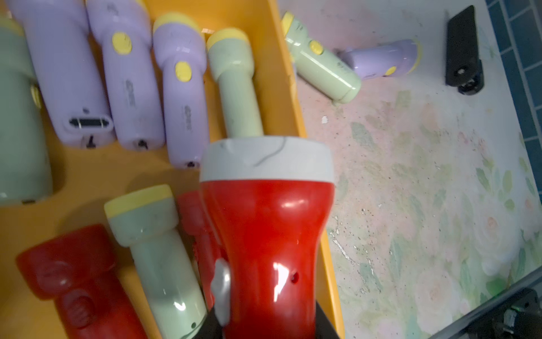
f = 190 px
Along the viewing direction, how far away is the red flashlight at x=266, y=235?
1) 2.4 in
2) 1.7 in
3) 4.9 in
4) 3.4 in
1
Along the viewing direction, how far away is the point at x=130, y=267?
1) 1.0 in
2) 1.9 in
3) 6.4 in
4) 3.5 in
3
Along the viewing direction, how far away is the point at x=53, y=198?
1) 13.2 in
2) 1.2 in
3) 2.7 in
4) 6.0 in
4
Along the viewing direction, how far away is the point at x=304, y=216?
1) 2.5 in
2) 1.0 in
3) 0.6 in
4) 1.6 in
1
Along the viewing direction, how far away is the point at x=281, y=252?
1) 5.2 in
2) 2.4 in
2
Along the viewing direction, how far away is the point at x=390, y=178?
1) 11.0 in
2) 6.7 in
1
